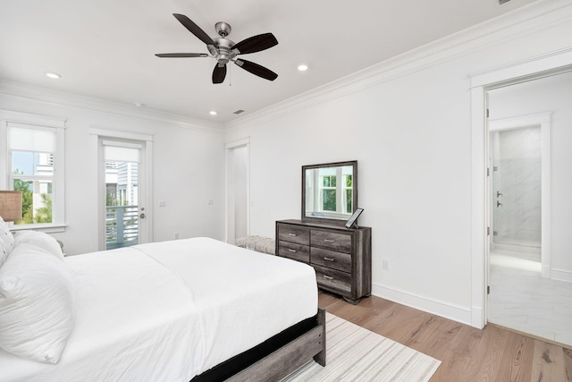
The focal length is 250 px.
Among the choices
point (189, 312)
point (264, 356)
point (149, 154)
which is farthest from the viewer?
point (149, 154)

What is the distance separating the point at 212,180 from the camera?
553 cm

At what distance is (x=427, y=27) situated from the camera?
2.35m

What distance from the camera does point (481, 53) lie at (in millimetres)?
2395

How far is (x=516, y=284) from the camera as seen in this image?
11.1 ft

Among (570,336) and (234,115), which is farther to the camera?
(234,115)

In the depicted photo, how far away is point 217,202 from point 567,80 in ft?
20.0

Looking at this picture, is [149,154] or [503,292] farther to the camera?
[149,154]

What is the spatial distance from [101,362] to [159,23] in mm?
2547

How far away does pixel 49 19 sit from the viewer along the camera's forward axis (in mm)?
2172

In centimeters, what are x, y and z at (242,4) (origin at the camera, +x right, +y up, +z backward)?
(-35, 150, -204)

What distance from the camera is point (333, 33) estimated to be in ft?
7.95

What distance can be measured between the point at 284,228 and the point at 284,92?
6.80ft

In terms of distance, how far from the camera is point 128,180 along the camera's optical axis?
4.55 metres

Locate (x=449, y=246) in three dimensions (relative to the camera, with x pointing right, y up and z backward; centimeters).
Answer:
(167, -57, -258)

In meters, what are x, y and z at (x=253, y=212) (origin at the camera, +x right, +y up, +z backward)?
(-0.64, -0.42, -4.98)

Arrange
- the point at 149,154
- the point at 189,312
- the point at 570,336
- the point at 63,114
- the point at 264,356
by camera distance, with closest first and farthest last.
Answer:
the point at 189,312 < the point at 264,356 < the point at 570,336 < the point at 63,114 < the point at 149,154

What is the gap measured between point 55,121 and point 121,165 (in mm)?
1063

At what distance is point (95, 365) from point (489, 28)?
12.0 ft

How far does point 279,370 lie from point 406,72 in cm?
312

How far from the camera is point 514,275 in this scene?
3705mm

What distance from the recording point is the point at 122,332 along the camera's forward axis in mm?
1108

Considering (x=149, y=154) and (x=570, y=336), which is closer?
(x=570, y=336)
